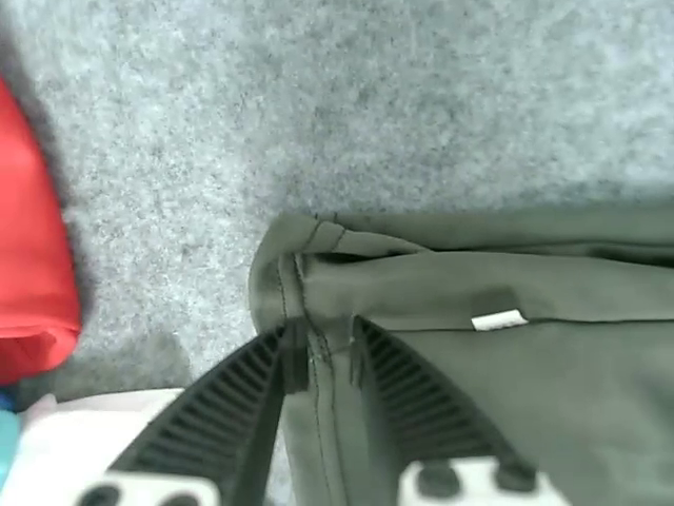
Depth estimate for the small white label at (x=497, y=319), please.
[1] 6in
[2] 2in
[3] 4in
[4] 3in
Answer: 1
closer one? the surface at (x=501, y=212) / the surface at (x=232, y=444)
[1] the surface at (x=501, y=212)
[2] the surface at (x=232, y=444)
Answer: 2
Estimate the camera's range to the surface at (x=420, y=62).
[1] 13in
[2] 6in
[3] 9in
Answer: 2
